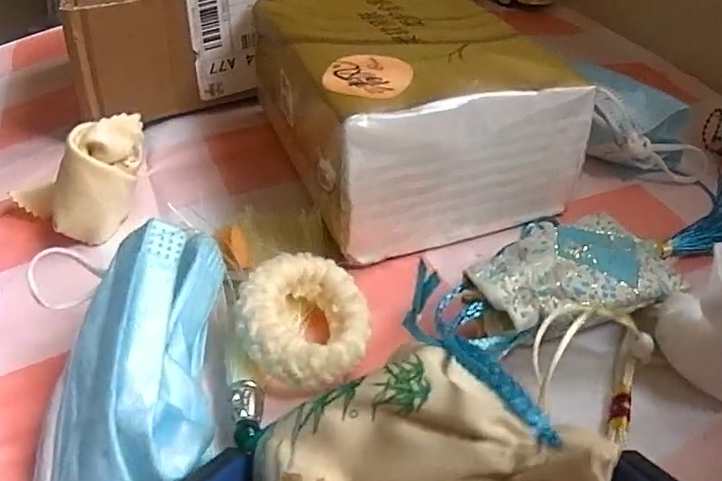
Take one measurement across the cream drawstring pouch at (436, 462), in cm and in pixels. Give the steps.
Actual span ≈ 7.8 cm
Edges: (253, 474), (618, 451)
Span in pixels = √((618 − 253)² + (474 − 451)²) = 366 px
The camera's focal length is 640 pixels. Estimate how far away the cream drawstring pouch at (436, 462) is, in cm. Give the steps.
Depth = focal length × actual span ÷ span in pixels = 640 × 7.8 ÷ 366 = 13.6 cm
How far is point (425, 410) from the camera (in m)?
0.129
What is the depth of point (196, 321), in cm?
16.1
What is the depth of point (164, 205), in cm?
24.0
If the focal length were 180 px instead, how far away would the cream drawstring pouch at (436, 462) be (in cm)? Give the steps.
Depth = focal length × actual span ÷ span in pixels = 180 × 7.8 ÷ 366 = 3.8 cm
